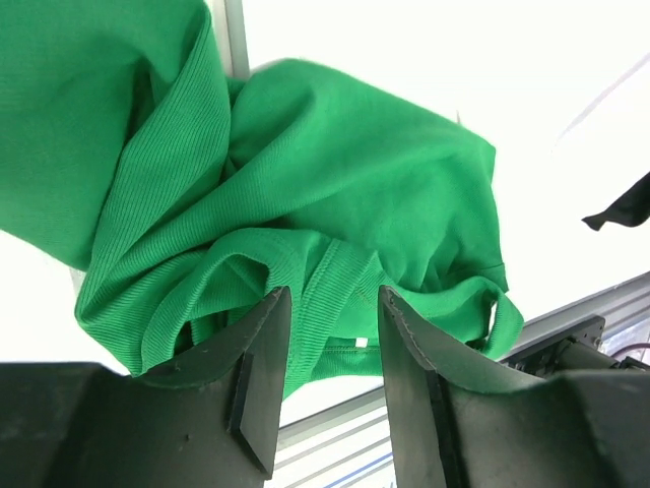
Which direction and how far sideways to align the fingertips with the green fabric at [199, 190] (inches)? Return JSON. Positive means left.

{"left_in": 2.5}

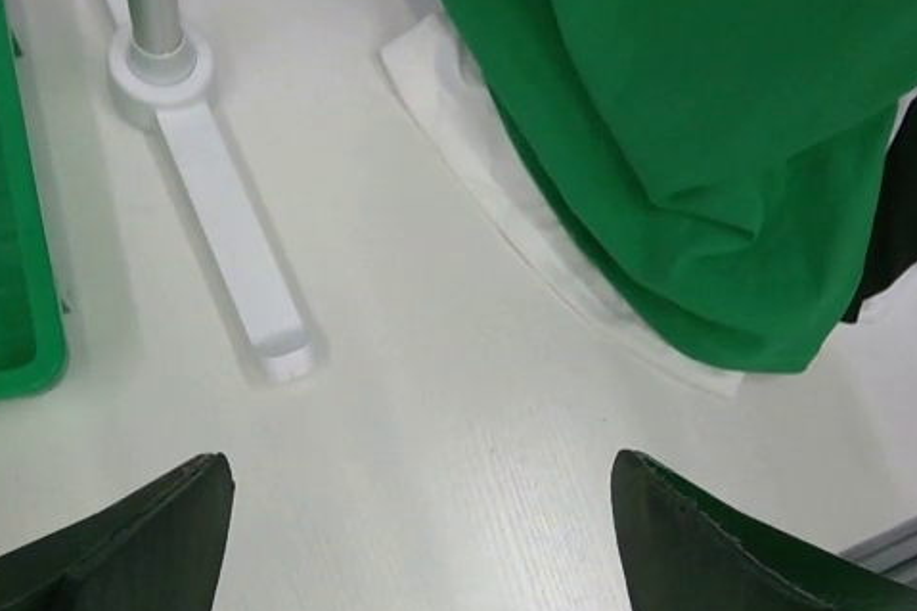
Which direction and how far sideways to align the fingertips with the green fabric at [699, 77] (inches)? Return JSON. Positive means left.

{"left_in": -5.0}

